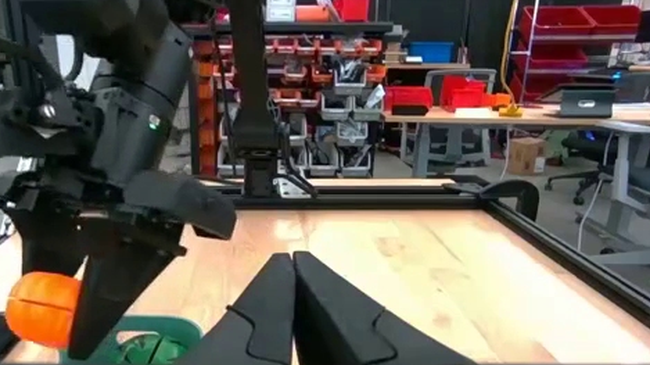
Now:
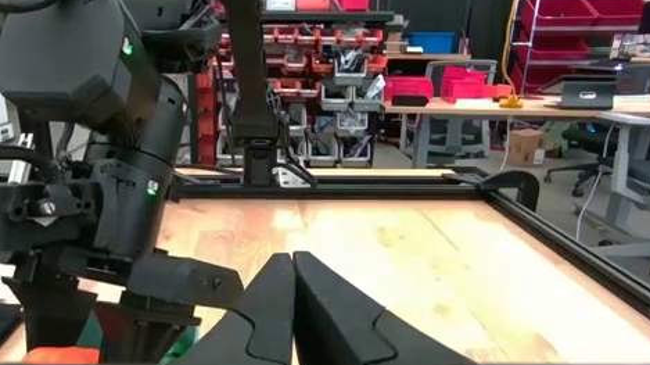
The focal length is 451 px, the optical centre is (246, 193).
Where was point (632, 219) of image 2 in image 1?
[634, 227]
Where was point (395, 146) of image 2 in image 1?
[396, 155]
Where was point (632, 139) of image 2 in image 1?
[632, 147]
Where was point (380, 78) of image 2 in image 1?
[379, 88]
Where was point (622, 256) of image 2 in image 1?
[624, 264]
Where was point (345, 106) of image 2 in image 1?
[345, 115]
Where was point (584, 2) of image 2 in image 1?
[581, 11]
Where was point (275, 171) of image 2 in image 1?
[275, 182]
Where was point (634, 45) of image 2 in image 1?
[631, 53]
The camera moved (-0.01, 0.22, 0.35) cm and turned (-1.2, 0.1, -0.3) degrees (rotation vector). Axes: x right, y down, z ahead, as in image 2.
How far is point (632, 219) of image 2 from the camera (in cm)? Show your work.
In image 1: (634, 227)
Lens distortion: small
Without the rotation = (634, 227) rotated by (1.2, -0.1, 0.3) degrees = (632, 219)
Parallax in x = 632 − 632 = 0 px, too small to triangulate
Depth by eye ≈ 246.9 cm
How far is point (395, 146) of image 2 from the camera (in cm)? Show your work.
In image 1: (396, 155)
Lens distortion: small
Without the rotation = (396, 155) rotated by (1.2, -0.1, 0.3) degrees = (396, 146)
Parallax in x = 396 − 395 = 1 px, too small to triangulate
Depth by eye ≈ 361.9 cm
